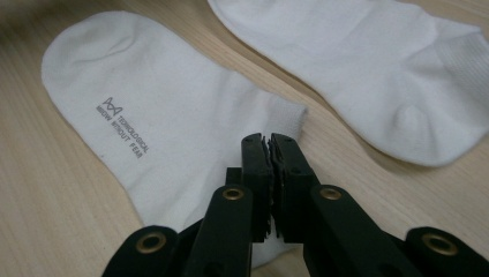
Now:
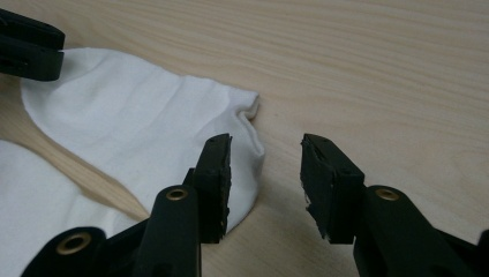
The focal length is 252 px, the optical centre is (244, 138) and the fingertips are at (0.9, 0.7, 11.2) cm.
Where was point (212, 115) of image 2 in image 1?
[421, 44]
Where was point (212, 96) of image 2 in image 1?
[419, 24]
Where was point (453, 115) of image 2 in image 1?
out of view
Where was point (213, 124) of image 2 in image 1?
[426, 53]
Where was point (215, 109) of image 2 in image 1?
[422, 38]
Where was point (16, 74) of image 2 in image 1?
out of view
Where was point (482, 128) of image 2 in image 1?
out of view
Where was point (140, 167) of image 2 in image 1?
[341, 80]
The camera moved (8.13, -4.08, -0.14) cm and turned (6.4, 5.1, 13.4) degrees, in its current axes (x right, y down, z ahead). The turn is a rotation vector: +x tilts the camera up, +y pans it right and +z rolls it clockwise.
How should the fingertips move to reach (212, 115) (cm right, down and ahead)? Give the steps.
In image 1: (421, 44)
Lens distortion: small
With the camera's turn undone = (421, 44) rotated by (-6.4, -5.1, -13.4) degrees = (363, 47)
Disparity in x = 363 - 212 = 151 px
Pixels from centre = 363 - 244 = 119 px
Depth = (focal length · move right - pixels from centre · move ahead) / disparity = (252 · 8.13 - 119 · (-0.14)) / 151 = (2048.76 - (-16.66)) / 151 = 2065.42 / 151 = 13.7 cm
Right of the camera = (x - centre x) · depth / focal length = (212 - 244) · 13.7 / 252 = -1.7 cm
Down from the camera = (y - centre y) · depth / focal length = (115 - 138) · 13.7 / 252 = -1.3 cm
From the fingertips = (right, down, depth) - fingertips = (-1.7, -1.3, 13.7) - (0.9, 0.7, 11.2) = (-2.6, -2.0, 2.5) cm
Between the fingers? no
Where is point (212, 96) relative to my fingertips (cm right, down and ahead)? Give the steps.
In image 1: (419, 24)
Lens distortion: small
With the camera's turn undone = (419, 24) rotated by (-6.4, -5.1, -13.4) degrees = (356, 30)
Disparity in x = 356 - 212 = 144 px
Pixels from centre = 356 - 244 = 112 px
Depth = (focal length · move right - pixels from centre · move ahead) / disparity = (252 · 8.13 - 112 · (-0.14)) / 144 = (2048.76 - (-15.68)) / 144 = 2064.44 / 144 = 14.3 cm
Right of the camera = (x - centre x) · depth / focal length = (212 - 244) · 14.3 / 252 = -1.8 cm
Down from the camera = (y - centre y) · depth / focal length = (96 - 138) · 14.3 / 252 = -2.4 cm
From the fingertips = (right, down, depth) - fingertips = (-1.8, -2.4, 14.3) - (0.9, 0.7, 11.2) = (-2.7, -3.1, 3.1) cm
Between the fingers? no
